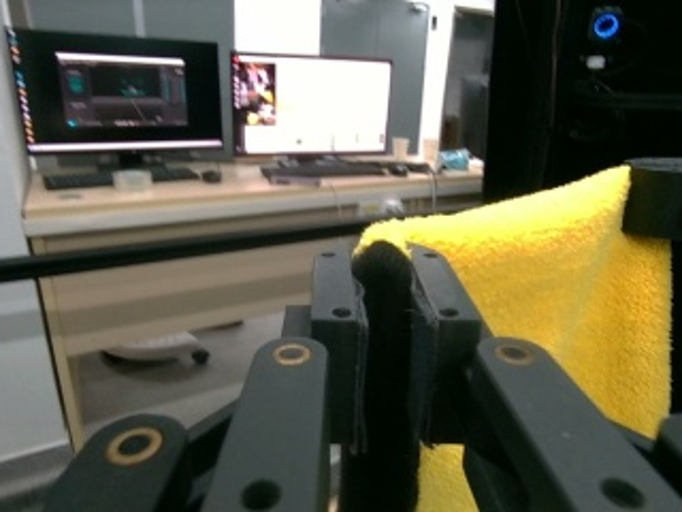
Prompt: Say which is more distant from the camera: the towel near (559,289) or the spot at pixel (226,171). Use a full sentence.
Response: Between the towel near (559,289) and the spot at pixel (226,171), the more distant from the lens is the spot at pixel (226,171).

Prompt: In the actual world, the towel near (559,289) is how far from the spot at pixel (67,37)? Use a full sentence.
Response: The distance separating the towel near (559,289) and the spot at pixel (67,37) is roughly 1.60 metres.

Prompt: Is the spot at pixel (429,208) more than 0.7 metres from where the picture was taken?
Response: yes

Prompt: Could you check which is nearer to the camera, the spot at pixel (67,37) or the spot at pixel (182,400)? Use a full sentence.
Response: Of the spot at pixel (182,400) and the spot at pixel (67,37), the one nearer the lens is the spot at pixel (67,37).

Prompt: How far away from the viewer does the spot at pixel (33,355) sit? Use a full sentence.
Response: Relative to the camera, the spot at pixel (33,355) sits at a depth of 1.15 metres.

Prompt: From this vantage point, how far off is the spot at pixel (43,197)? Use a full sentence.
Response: The camera is separated from the spot at pixel (43,197) by 1.16 metres.

